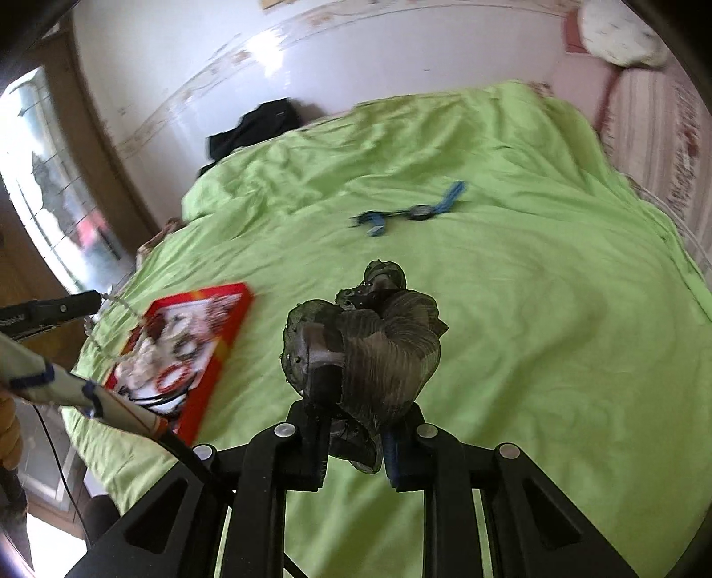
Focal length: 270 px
camera depth of the surface at (328, 489): 185 millimeters
camera depth of the surface at (250, 324): 369 millimeters
camera depth of the surface at (557, 258): 273 millimeters
camera depth of the surface at (476, 149): 428 millimeters
camera depth of the surface at (376, 270): 132 millimeters
camera depth of the surface at (313, 174): 548 millimeters
